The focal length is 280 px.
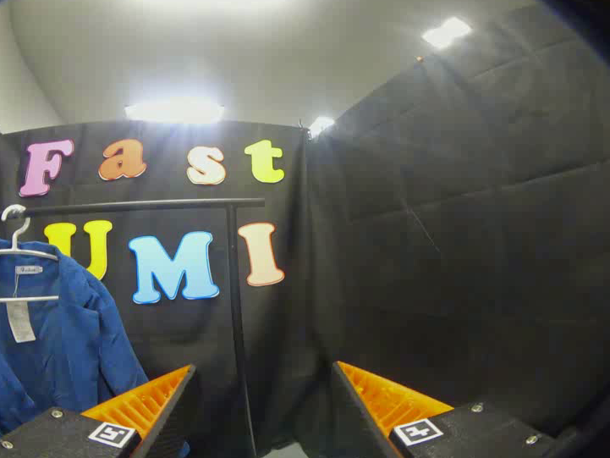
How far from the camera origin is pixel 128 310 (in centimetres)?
86.0

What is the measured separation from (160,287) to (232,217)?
2.418ft

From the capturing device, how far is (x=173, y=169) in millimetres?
1119

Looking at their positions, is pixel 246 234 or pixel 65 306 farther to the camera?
pixel 246 234

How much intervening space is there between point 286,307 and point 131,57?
8.795 ft

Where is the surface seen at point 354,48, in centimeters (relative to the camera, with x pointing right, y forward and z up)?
(56.8, 208.1, 200.0)

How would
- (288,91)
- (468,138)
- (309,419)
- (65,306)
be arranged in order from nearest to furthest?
(65,306) → (468,138) → (309,419) → (288,91)

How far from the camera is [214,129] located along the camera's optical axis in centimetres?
126.6

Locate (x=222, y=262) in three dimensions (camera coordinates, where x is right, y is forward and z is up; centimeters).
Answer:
(-34.0, 108.7, -16.0)

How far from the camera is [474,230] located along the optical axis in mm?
620

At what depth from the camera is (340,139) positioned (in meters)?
1.183

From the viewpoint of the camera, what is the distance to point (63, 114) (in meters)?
1.887

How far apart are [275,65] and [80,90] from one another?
80.49 inches

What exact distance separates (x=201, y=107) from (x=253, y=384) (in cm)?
307.3

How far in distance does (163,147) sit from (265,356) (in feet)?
3.946

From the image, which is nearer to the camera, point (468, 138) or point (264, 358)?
point (468, 138)

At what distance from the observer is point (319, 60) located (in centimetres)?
225.1

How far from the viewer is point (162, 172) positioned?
109.1 cm

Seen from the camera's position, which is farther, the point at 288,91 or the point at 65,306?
the point at 288,91

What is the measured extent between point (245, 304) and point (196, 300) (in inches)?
8.16

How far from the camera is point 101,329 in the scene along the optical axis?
368 millimetres

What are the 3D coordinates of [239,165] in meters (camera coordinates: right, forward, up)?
(-0.309, 1.267, 0.355)

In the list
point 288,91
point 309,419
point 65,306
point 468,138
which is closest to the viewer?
point 65,306
